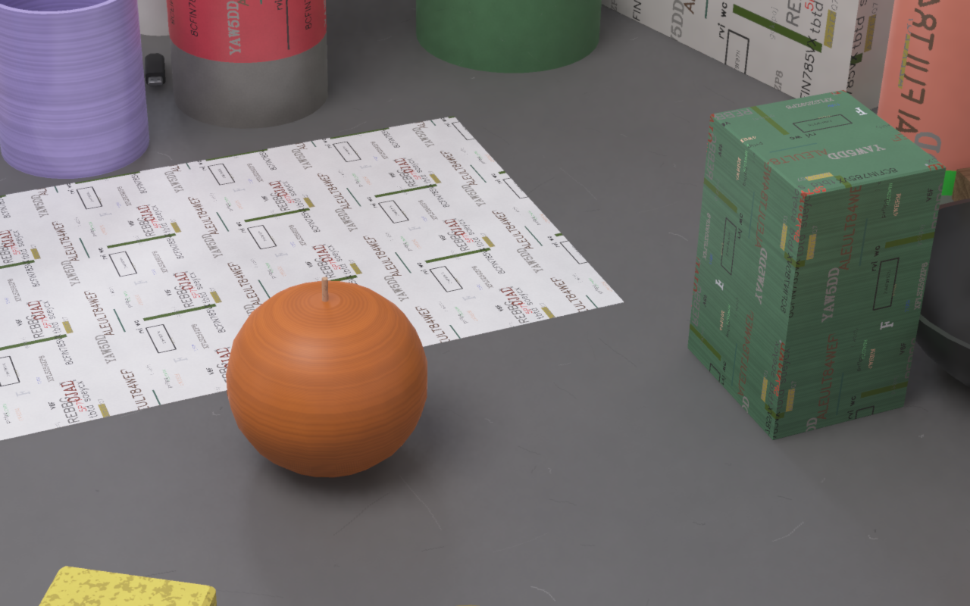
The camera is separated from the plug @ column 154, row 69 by 105.5 cm.
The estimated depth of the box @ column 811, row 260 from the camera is 73.3 cm.
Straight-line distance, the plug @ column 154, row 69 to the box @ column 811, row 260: 47.0 cm.
